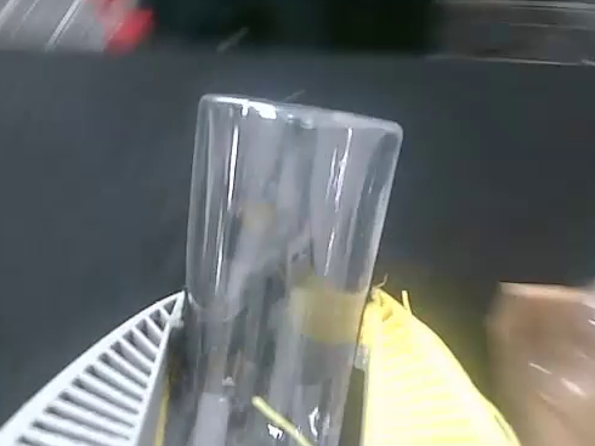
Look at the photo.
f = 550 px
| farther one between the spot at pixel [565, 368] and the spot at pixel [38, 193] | The spot at pixel [38, 193] |
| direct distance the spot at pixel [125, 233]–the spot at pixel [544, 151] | 31.0 centimetres |
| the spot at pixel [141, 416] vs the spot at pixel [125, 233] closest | The spot at pixel [141, 416] |
